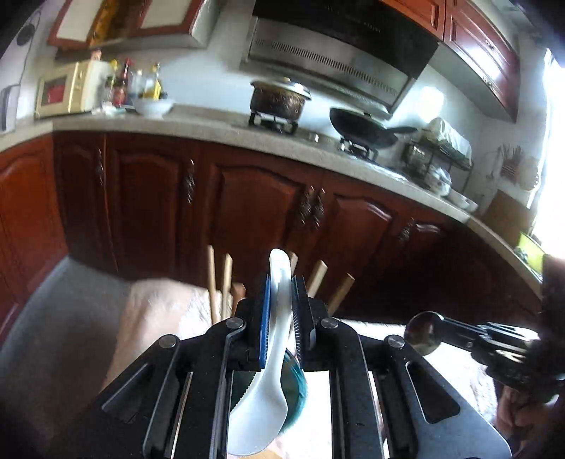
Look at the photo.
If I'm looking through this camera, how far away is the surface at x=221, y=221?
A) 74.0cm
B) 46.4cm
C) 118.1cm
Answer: A)
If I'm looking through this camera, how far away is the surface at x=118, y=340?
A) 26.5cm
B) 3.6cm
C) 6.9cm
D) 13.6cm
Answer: A)
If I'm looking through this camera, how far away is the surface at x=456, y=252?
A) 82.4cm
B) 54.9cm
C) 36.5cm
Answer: A)
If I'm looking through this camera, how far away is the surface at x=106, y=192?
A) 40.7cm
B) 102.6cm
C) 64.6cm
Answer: C)
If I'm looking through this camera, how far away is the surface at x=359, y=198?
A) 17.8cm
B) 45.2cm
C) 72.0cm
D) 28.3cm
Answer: C)
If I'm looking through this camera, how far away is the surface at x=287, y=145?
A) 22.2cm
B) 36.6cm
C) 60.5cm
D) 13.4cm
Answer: C)
